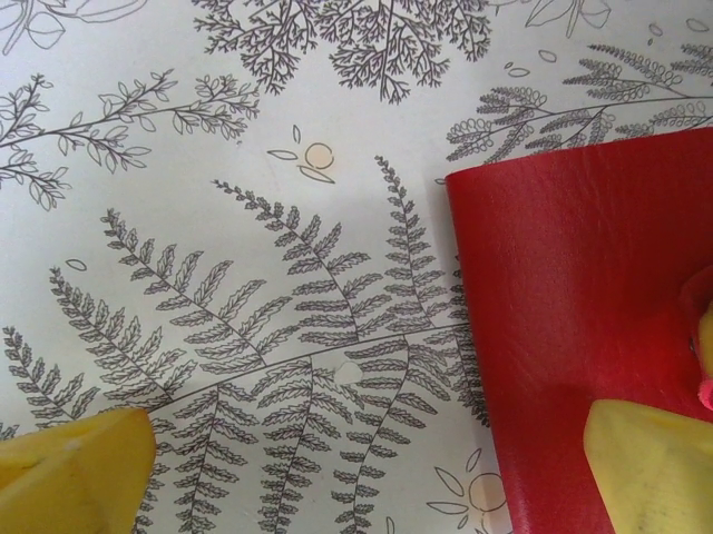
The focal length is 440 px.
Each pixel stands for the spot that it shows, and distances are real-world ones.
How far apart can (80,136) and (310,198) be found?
62 mm

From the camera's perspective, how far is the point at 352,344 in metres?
0.114

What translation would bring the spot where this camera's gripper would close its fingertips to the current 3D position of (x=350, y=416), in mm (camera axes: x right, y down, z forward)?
(-4, 4, 19)

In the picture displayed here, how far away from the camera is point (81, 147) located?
11.2 cm

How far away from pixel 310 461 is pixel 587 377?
73 millimetres

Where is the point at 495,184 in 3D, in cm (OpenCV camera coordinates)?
(3.3, -2.1, 10.7)

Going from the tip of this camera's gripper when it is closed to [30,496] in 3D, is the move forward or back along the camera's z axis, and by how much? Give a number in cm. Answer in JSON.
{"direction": "back", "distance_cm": 3.2}

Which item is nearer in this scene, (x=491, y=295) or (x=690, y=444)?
(x=690, y=444)

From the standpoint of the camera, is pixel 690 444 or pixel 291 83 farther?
pixel 291 83

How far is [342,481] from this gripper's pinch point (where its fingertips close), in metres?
0.028

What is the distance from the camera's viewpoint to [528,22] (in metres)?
0.124

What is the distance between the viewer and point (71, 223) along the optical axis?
0.361 feet

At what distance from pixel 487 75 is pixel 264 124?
6.4 cm

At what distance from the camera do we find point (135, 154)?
11.3cm

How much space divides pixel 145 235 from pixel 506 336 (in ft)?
0.312

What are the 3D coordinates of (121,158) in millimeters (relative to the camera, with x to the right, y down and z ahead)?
(-62, -29, 112)

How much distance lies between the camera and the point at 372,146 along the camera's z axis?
11.8cm

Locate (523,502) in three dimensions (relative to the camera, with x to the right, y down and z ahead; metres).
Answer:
(0.041, 0.060, 0.109)

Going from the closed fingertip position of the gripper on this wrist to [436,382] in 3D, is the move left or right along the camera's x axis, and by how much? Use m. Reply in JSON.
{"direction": "right", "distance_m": 0.018}

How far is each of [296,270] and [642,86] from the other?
0.371 ft

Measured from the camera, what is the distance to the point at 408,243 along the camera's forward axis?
4.59 inches

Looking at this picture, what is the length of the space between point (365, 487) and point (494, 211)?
3.06 inches

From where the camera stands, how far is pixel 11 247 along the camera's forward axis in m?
0.109

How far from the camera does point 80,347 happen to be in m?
0.108
